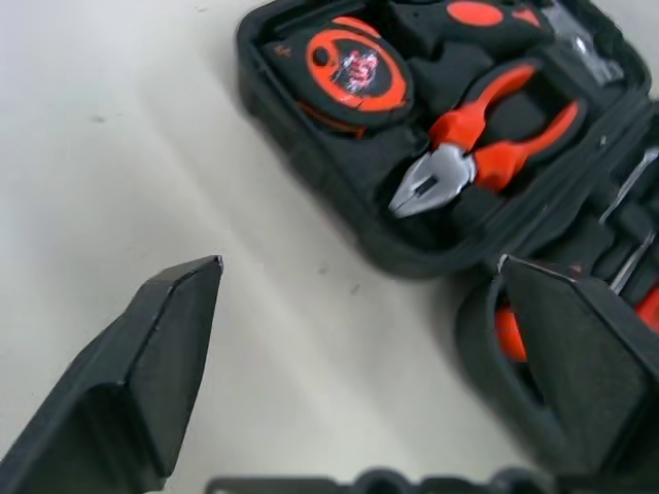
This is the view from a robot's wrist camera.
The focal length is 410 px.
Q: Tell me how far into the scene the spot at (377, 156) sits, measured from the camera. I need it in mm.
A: It's roughly 163 mm from the lens.
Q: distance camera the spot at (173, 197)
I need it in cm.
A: 15.9 cm.
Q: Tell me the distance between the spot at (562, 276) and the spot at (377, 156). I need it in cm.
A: The distance is about 9.7 cm.
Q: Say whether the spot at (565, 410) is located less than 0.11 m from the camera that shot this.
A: Yep
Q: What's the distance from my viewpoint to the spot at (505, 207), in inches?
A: Roughly 6.8 in from the viewpoint.
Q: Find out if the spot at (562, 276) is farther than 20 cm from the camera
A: Nope
